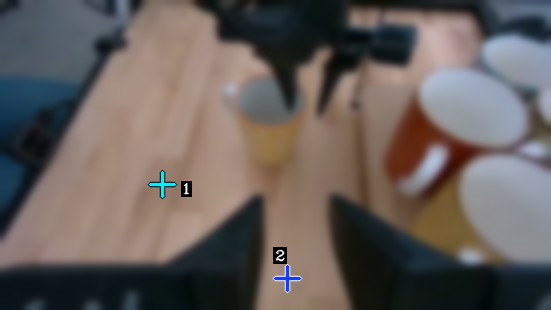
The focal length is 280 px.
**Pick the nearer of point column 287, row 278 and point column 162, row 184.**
point column 287, row 278

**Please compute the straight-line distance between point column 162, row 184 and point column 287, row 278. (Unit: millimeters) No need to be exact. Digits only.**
207

